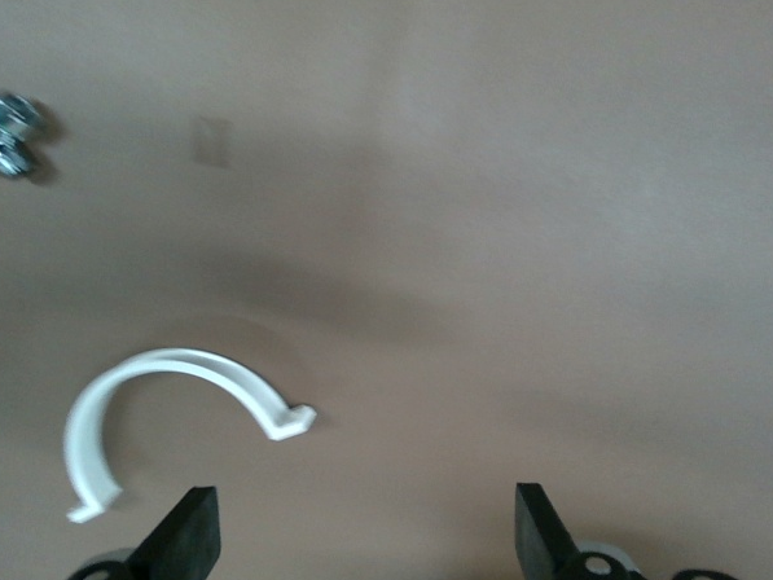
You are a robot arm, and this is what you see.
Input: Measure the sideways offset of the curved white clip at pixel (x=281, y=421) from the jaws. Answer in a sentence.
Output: The lateral move that lines the hand up with the curved white clip at pixel (x=281, y=421) is 7.5 cm to the left.
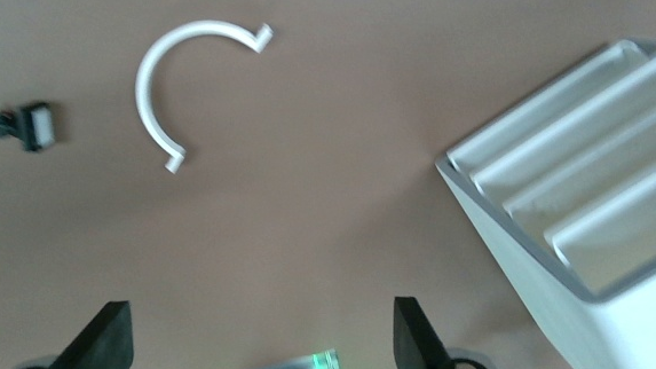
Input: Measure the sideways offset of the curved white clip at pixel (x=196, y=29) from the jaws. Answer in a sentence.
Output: The lateral move that lines the hand up with the curved white clip at pixel (x=196, y=29) is 9.5 cm to the left.
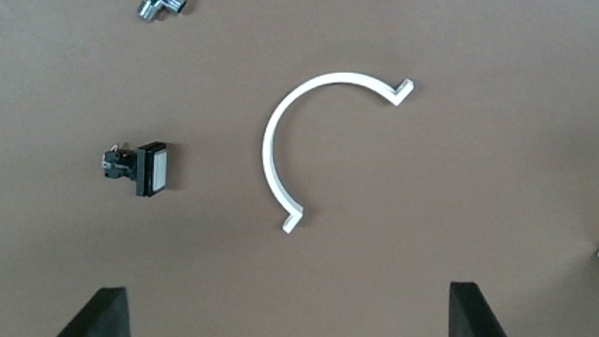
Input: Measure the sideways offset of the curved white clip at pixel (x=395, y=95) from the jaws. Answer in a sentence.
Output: The lateral move that lines the hand up with the curved white clip at pixel (x=395, y=95) is 7.8 cm to the right.
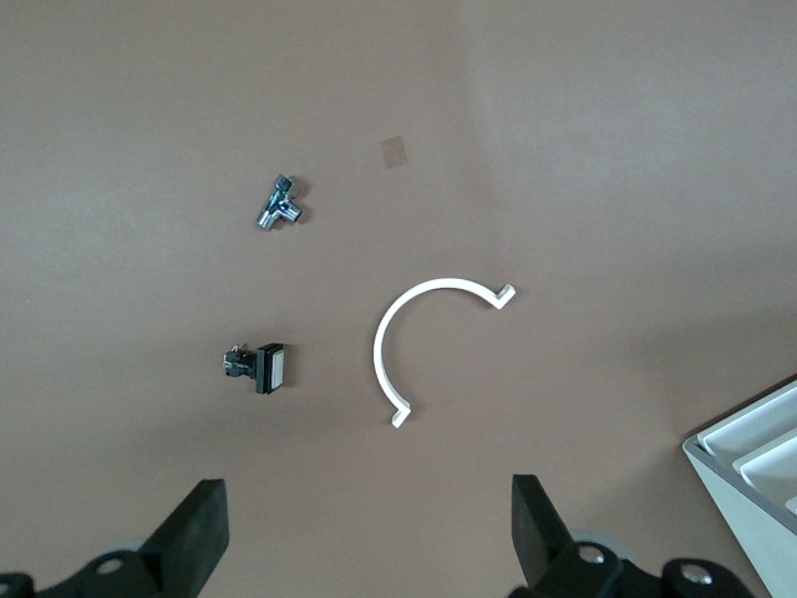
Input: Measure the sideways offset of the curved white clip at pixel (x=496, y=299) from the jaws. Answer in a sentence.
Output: The lateral move that lines the hand up with the curved white clip at pixel (x=496, y=299) is 10.9 cm to the right.
